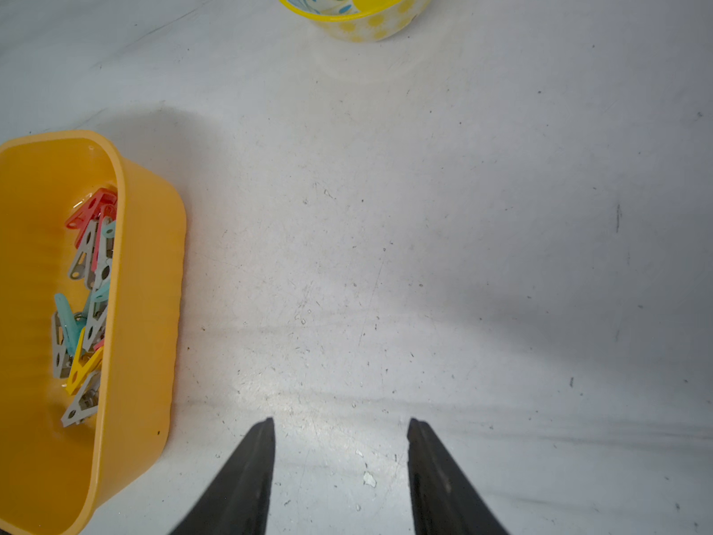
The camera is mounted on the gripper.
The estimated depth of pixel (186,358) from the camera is 9.1 in.
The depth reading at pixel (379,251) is 7.9 in.
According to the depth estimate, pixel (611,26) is 6.9 in from the camera.
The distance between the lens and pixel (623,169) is 6.7 in.
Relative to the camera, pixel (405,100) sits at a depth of 8.0 in.
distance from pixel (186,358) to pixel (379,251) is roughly 6.8 in
